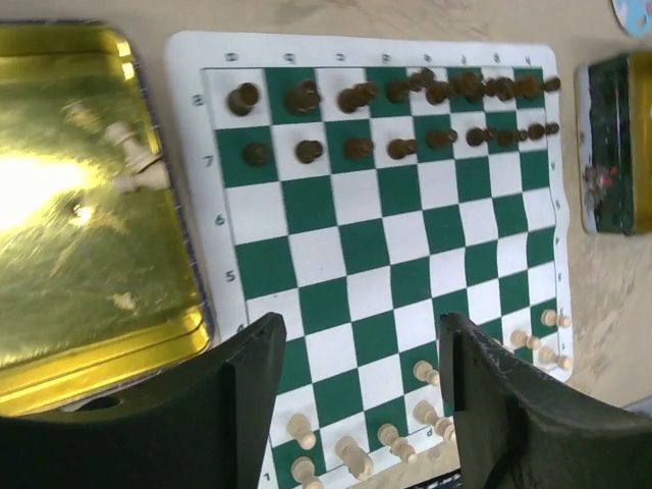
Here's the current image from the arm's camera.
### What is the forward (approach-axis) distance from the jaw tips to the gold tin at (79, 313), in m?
0.056 m

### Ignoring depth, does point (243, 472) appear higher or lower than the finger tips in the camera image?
lower

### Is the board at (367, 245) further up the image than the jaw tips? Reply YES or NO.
YES

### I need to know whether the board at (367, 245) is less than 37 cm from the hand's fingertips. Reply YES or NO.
YES

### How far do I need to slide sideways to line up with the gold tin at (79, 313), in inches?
left by 6.6 in

